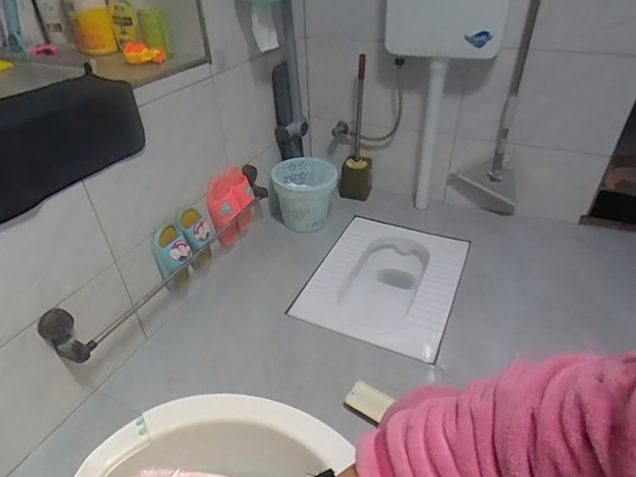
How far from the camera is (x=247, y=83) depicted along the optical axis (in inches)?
50.34

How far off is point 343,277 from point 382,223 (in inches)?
13.53

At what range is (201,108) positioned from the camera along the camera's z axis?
1139 mm

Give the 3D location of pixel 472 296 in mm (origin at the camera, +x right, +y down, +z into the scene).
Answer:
(483, 181, 1282)

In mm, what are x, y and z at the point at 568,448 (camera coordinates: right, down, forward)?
(152, 128, 249)

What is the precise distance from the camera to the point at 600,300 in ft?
4.129

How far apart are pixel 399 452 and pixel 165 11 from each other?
1.128 metres

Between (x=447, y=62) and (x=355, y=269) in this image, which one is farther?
(x=355, y=269)

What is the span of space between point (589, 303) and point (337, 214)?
91.2 cm

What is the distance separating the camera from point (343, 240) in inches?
56.83

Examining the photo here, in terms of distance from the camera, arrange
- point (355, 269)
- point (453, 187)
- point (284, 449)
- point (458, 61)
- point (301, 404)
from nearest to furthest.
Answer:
point (284, 449) < point (301, 404) < point (458, 61) < point (355, 269) < point (453, 187)

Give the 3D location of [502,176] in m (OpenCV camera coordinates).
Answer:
(0.638, -0.214, 1.417)

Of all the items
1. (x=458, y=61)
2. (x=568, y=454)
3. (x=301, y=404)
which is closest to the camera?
(x=568, y=454)

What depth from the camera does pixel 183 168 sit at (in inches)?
43.78

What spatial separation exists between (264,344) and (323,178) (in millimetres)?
675

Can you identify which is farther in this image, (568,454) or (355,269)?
(355,269)

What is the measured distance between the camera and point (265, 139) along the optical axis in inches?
56.25

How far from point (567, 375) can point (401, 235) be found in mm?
1210

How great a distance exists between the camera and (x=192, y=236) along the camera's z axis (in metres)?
1.113

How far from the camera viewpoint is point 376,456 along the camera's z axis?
0.325m

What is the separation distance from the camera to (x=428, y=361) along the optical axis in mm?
1059

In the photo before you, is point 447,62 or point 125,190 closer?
point 125,190

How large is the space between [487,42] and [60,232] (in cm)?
113.4
